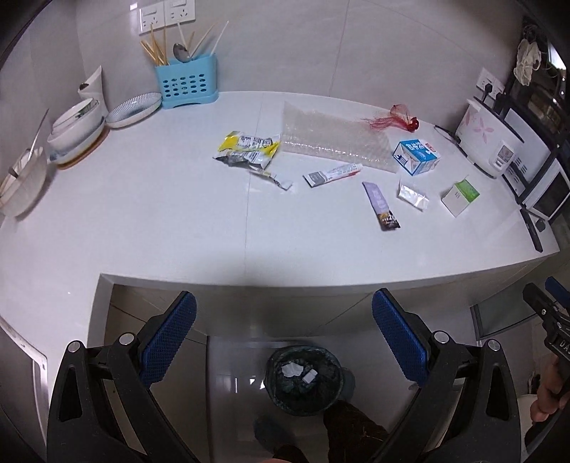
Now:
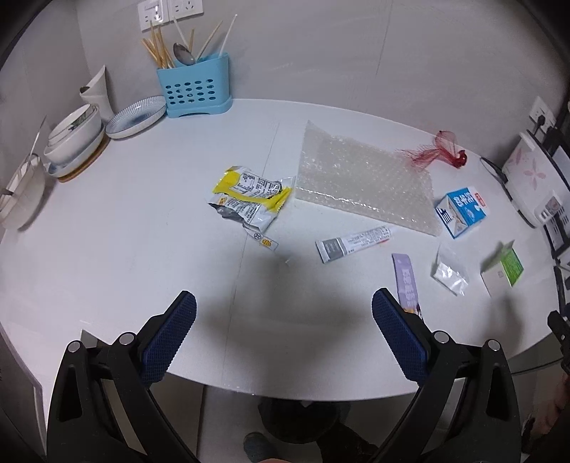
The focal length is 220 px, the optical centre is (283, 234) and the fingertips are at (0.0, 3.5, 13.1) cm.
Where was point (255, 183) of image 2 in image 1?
[251, 142]
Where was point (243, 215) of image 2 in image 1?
[247, 158]
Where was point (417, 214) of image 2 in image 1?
[378, 157]
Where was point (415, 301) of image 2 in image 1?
[387, 209]
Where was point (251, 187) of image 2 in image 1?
[248, 145]
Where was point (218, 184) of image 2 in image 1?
[222, 145]
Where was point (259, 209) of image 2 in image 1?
[259, 154]
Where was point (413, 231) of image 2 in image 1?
[376, 169]
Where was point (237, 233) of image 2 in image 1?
[241, 174]
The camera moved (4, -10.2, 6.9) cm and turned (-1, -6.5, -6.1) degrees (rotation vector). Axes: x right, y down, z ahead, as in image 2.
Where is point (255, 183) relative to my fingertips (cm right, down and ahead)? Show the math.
In image 1: (251, 142)
Lens distortion: too large to triangulate
Depth: about 28.3 cm
Right of the camera = (x - centre x) * depth / focal length = (255 - 283) * 28.3 / 220 = -3.6 cm
Down from the camera = (y - centre y) * depth / focal length = (183 - 234) * 28.3 / 220 = -6.6 cm
From the fingertips = (right, down, depth) - fingertips = (-3.6, -6.6, 28.3) - (0.0, 3.5, 13.1) = (-3.6, -10.1, 15.2) cm
Between the fingers? no
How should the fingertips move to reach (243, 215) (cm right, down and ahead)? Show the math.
In image 1: (247, 158)
Lens distortion: too large to triangulate
Depth: about 24.4 cm
Right of the camera = (x - centre x) * depth / focal length = (243 - 283) * 24.4 / 220 = -4.4 cm
Down from the camera = (y - centre y) * depth / focal length = (215 - 234) * 24.4 / 220 = -2.1 cm
From the fingertips = (right, down, depth) - fingertips = (-4.4, -2.1, 24.4) - (0.0, 3.5, 13.1) = (-4.4, -5.6, 11.3) cm
Between the fingers? no
